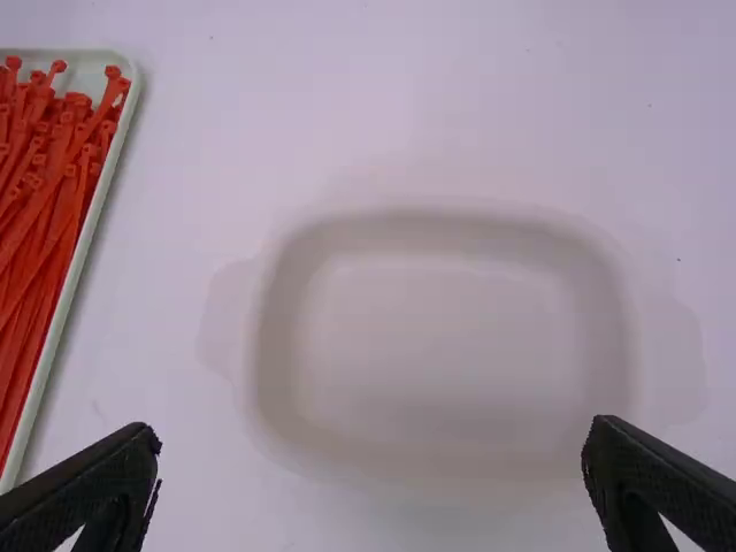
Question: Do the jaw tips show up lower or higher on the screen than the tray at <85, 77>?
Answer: lower

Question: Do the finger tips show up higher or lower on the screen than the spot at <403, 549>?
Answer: higher

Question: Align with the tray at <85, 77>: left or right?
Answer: left

